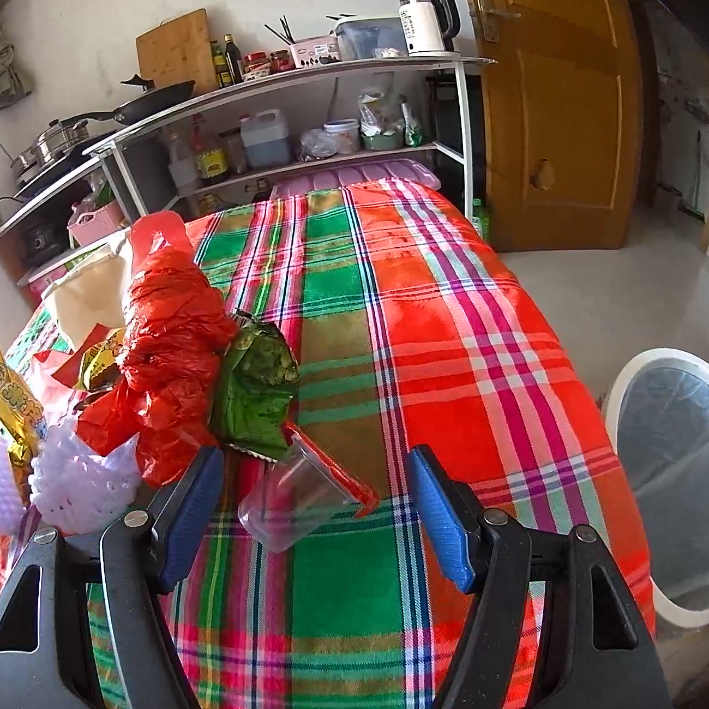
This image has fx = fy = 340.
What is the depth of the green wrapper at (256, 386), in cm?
15.8
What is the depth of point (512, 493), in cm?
11.5
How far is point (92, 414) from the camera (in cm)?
11.3
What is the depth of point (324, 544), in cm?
12.2
